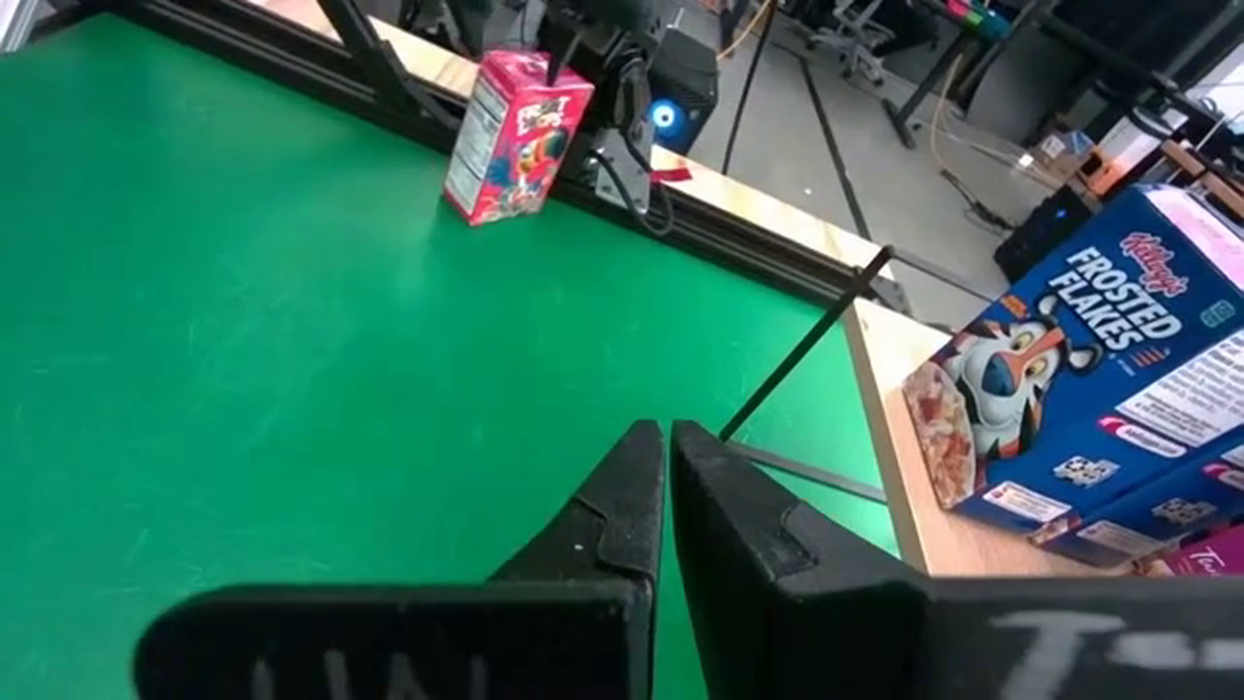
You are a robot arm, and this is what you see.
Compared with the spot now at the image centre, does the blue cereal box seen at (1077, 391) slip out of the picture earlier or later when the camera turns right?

later

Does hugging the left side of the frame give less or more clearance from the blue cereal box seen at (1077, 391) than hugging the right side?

more

